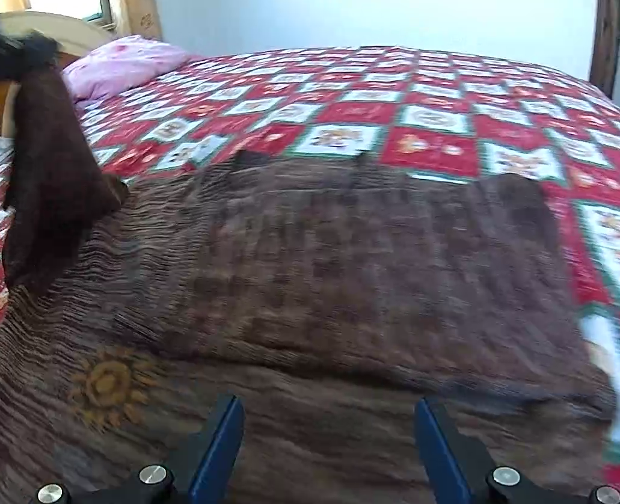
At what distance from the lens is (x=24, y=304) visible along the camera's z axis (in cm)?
21.6

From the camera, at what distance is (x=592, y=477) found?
0.087 m

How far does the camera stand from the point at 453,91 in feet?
1.825

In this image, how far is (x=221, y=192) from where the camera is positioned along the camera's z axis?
29.3 centimetres

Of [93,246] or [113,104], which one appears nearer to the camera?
[93,246]

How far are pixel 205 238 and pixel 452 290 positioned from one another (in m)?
0.156

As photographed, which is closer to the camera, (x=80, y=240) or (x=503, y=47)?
(x=80, y=240)

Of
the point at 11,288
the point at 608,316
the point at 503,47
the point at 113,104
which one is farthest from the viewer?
the point at 503,47

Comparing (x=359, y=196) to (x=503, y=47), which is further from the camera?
(x=503, y=47)

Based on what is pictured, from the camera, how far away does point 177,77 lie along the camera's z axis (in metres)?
1.021

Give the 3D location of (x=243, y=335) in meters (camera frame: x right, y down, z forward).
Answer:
(-0.032, 0.039, 0.171)

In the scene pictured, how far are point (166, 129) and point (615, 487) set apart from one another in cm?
62.2

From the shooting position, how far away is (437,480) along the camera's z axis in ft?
0.244

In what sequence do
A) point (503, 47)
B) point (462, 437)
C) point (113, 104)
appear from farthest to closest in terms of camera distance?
1. point (503, 47)
2. point (113, 104)
3. point (462, 437)

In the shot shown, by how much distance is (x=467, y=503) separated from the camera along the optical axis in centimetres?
5.7

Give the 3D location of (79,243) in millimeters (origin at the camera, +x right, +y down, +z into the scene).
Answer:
(-192, -13, 265)

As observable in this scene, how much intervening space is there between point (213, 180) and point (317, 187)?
0.092 metres

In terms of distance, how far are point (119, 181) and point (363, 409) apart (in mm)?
309

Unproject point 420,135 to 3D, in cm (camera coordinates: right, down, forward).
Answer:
(11.5, -12.8, 37.1)

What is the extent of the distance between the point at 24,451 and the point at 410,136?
0.412 m

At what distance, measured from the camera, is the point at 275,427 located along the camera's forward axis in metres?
0.133

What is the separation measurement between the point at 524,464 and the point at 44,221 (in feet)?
1.177

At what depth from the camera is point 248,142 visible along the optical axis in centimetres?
39.5
